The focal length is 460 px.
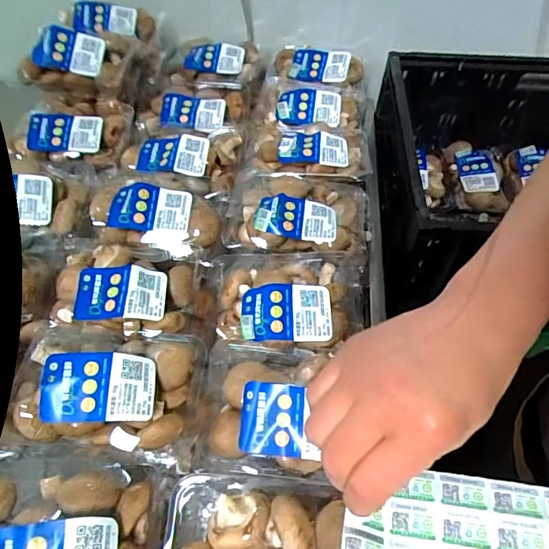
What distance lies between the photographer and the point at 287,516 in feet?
1.109

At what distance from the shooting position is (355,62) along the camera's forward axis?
2.572 ft

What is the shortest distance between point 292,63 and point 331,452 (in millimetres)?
721

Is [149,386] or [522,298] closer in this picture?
[522,298]

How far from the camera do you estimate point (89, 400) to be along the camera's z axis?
397 millimetres

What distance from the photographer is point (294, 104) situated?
2.300ft

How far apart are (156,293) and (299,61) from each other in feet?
1.706

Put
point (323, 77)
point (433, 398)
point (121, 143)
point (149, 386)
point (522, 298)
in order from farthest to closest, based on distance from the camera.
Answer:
point (323, 77) > point (121, 143) > point (149, 386) > point (522, 298) > point (433, 398)

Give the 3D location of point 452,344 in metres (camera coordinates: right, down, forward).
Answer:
(0.094, 0.037, 0.242)

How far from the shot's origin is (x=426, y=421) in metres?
0.211

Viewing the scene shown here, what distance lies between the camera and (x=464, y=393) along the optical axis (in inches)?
8.69

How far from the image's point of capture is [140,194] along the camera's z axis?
1.773ft

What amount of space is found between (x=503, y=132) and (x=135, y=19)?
0.696 m

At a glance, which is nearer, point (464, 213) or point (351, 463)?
point (351, 463)

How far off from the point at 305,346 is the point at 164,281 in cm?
16.9

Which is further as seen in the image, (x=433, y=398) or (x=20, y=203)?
(x=20, y=203)

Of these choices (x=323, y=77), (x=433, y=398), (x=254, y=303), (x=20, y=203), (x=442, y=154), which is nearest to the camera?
(x=433, y=398)

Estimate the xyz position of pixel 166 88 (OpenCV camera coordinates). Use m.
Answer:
(-0.165, -0.284, 0.696)

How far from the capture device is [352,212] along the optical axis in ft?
1.917

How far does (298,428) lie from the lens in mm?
393

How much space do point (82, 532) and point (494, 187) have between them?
2.587 ft

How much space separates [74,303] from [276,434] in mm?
258

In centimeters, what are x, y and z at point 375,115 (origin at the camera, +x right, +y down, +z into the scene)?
(18.7, -29.5, 84.8)
